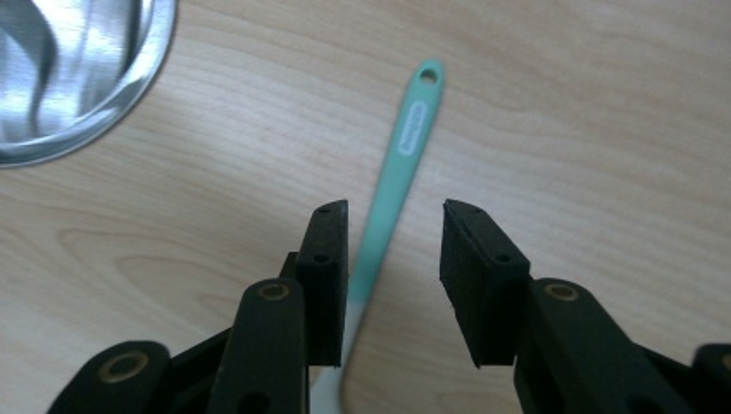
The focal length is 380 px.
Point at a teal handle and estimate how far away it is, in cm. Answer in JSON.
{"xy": [423, 97], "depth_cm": 16.2}
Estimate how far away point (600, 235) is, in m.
0.163
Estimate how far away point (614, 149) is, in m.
0.166
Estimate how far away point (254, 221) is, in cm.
16.2
